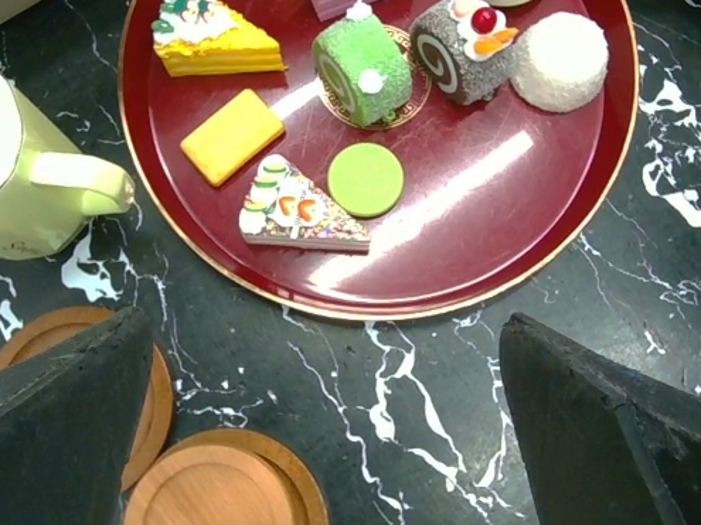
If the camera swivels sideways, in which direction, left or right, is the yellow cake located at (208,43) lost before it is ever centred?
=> Right.
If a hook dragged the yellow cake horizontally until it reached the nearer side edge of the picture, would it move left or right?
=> Left.
